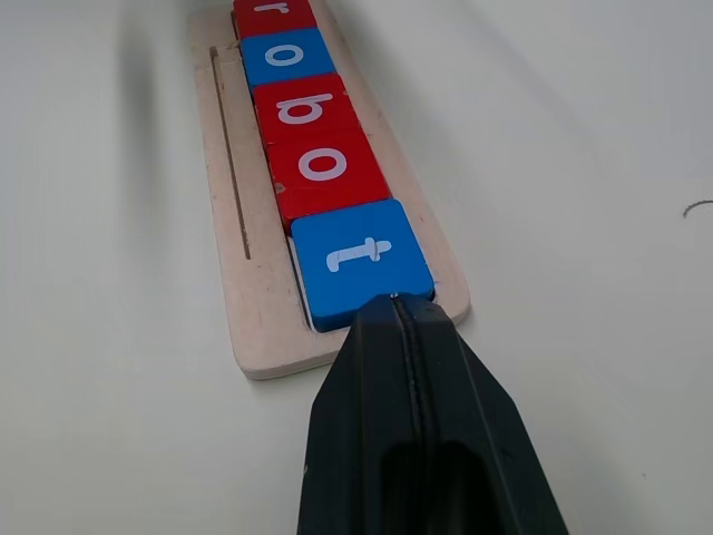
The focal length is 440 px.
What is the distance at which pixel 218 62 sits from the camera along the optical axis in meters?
0.173

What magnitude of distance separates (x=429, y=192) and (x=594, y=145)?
0.065 meters

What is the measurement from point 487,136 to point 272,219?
8.5 centimetres

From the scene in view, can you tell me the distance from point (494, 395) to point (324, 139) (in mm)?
96

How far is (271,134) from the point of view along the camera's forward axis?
0.460 feet

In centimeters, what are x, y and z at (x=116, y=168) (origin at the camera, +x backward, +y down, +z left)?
(-15.3, -3.5, 8.2)

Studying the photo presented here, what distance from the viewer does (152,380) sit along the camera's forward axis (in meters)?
0.110

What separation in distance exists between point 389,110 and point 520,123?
4.9 cm

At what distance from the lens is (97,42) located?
0.641 feet

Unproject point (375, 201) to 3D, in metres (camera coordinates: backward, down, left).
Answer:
(-0.124, -0.019, -0.007)

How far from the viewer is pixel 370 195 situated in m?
0.125

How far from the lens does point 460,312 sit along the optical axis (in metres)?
0.113

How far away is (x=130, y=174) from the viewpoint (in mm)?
151

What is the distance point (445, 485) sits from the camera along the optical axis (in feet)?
0.194

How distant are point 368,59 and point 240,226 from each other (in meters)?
0.102

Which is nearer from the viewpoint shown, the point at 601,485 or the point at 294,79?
the point at 601,485

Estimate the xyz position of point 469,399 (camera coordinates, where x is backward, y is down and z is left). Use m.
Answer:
(-0.064, 0.019, -0.017)

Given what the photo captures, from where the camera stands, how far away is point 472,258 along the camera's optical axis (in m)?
0.128

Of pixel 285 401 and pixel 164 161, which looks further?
pixel 164 161

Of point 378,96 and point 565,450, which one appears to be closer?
point 565,450

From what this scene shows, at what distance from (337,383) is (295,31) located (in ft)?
0.500
